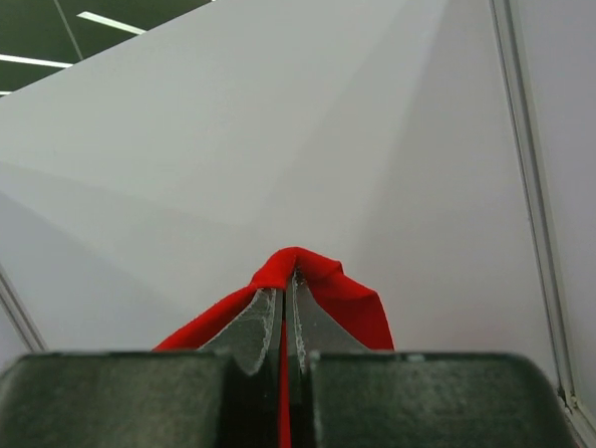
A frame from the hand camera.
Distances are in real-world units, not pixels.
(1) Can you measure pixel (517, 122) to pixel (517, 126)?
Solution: 0.7 centimetres.
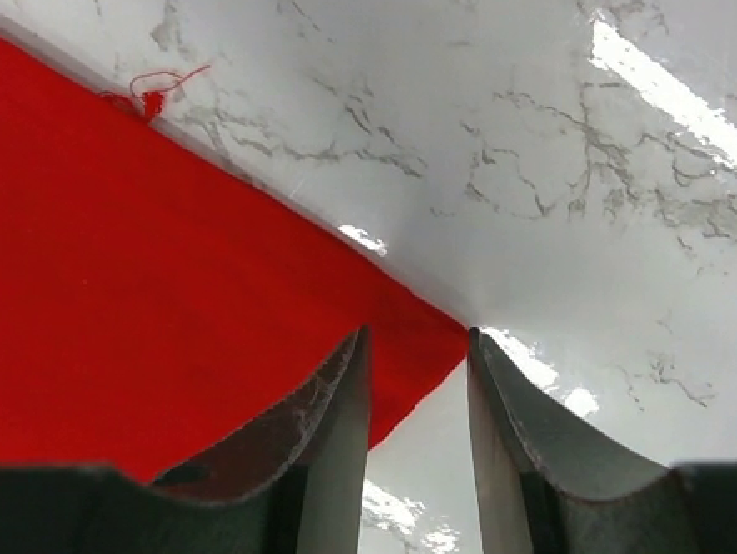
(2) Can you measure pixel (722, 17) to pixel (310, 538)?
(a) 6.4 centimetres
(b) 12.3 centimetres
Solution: (b)
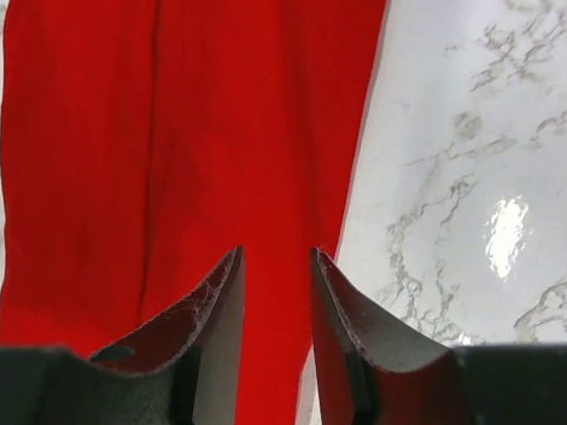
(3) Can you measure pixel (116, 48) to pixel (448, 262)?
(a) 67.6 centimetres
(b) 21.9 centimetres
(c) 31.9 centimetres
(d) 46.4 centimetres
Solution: (b)
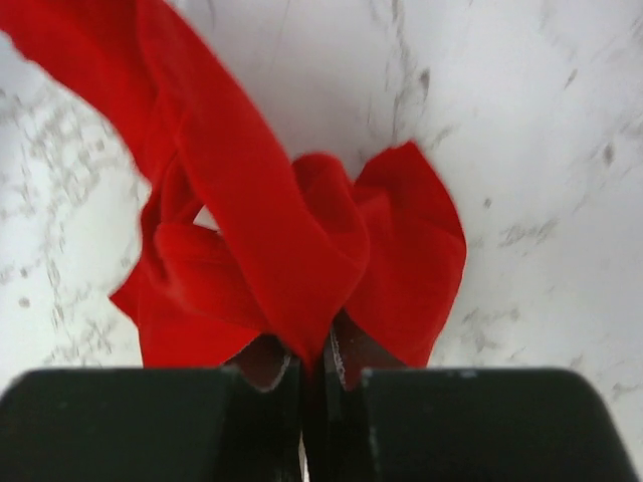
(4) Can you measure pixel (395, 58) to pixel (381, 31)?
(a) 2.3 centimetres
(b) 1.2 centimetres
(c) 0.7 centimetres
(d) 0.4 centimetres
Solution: (a)
